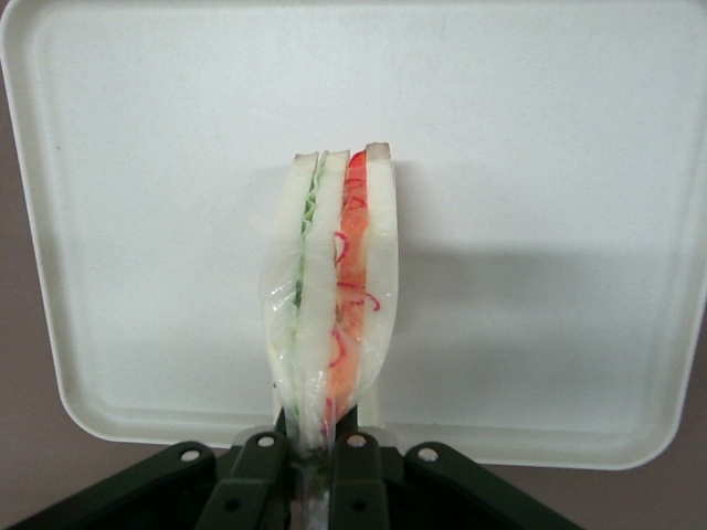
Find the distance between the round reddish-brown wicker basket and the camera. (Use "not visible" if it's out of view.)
not visible
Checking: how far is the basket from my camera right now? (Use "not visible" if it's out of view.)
not visible
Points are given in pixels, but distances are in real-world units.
need distance point <329, 258> to point <614, 212>
approx 17.8 centimetres
Compute the norm of the vector from the wrapped sandwich at <337, 287> to point <567, 230>. (Use "not visible" if it's out of view.)
Somewhere around 16.2 centimetres.
